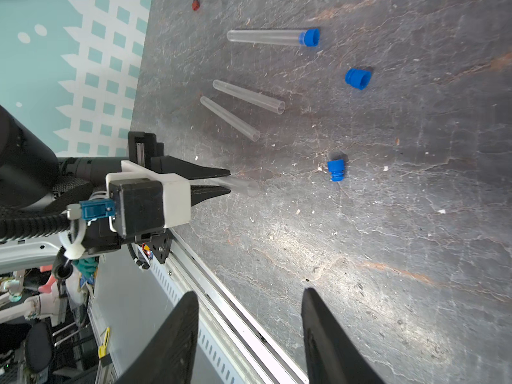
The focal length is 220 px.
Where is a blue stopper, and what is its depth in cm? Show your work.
Position in the image: (357, 76)
Edges: (346, 73), (368, 82)
Span in the image = sqrt((368 - 346)**2 + (82 - 73)**2) = 24 px
Physical span ~ 2.4 cm
Distance = focal length * physical span / span in the image = 220 * 2.4 / 24 = 22.0 cm
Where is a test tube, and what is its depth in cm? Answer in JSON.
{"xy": [272, 104], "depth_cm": 28.1}
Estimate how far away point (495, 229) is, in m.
0.158
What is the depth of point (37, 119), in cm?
53.9
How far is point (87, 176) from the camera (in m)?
0.206
